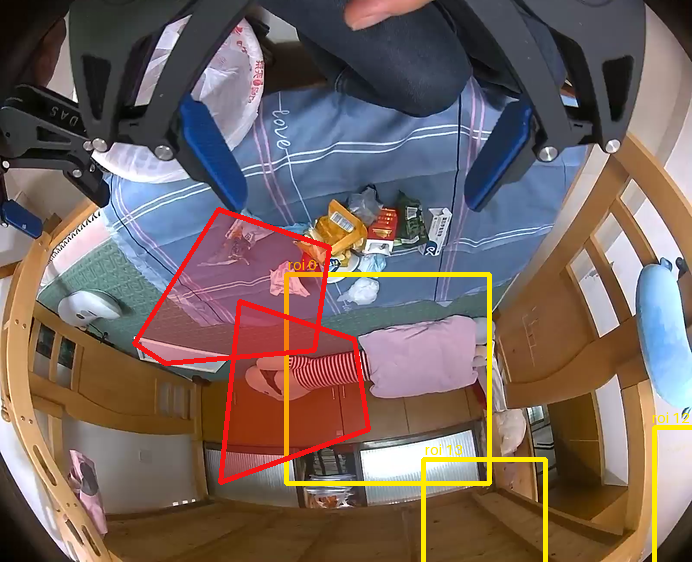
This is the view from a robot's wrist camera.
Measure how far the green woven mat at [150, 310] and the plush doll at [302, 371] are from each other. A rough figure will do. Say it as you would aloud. Seven hundred eighty-seven millimetres.
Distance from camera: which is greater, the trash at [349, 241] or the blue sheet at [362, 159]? The trash.
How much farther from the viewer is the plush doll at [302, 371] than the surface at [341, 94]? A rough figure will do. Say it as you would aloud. Nine hundred fifty-four millimetres.
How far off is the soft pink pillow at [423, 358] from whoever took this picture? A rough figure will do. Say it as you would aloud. One thousand ninety-one millimetres.
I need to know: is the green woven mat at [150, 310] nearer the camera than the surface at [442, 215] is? No.
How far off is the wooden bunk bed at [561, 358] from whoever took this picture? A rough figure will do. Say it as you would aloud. Six hundred forty-five millimetres.
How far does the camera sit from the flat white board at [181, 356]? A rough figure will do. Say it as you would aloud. One thousand one hundred twenty-five millimetres.
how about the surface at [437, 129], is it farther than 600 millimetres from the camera No.
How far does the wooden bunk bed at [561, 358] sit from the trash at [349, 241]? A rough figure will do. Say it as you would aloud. Seven hundred sixty-seven millimetres.
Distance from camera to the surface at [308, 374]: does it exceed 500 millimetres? Yes.
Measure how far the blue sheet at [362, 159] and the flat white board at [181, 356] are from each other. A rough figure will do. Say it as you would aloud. One thousand three hundred eight millimetres.
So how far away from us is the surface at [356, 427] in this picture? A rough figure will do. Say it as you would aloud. One thousand four hundred forty-eight millimetres.
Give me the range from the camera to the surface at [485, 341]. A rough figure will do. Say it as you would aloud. One thousand one hundred fifty-one millimetres.
